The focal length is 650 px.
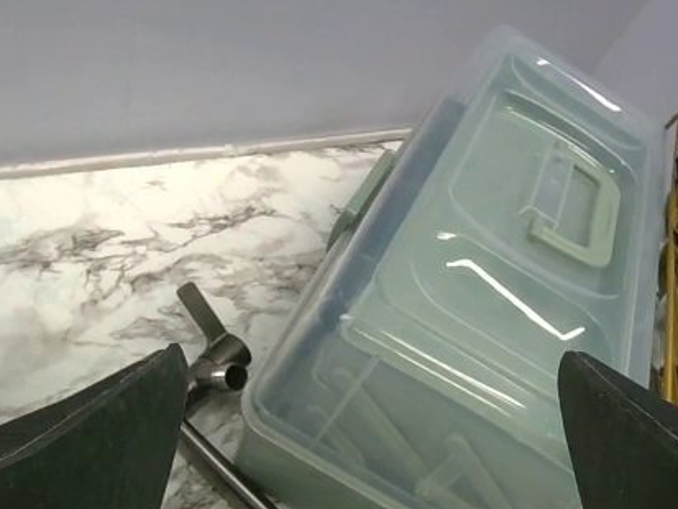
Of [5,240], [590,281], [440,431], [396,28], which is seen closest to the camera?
[440,431]

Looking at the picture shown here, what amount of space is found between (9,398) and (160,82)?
0.28m

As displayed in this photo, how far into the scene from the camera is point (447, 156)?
42.2 cm

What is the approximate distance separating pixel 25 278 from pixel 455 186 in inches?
12.89

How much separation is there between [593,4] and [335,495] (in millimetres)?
694

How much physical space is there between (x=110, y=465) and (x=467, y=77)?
453 millimetres

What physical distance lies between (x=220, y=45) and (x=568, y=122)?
0.30m

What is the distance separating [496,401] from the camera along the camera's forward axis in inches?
12.30

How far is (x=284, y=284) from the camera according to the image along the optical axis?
0.58 m

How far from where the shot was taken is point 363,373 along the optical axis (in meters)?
0.32

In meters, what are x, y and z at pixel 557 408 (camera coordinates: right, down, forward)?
(0.111, 0.078, 0.315)

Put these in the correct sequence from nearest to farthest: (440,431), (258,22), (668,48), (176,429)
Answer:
(176,429), (440,431), (258,22), (668,48)

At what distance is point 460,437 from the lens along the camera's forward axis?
1.079 feet

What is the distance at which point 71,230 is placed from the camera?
0.54 m

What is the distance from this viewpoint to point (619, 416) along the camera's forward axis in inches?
4.09

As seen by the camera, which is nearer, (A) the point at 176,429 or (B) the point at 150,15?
(A) the point at 176,429

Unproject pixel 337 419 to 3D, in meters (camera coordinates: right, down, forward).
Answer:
(-0.001, 0.089, 0.345)

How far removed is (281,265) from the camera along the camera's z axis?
59.2cm

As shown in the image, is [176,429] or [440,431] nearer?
[176,429]

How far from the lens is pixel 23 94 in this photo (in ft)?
1.72

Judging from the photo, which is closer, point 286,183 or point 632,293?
point 632,293

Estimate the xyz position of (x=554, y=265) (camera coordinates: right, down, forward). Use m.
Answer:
(0.133, 0.006, 0.387)

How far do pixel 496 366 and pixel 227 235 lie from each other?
0.34 meters
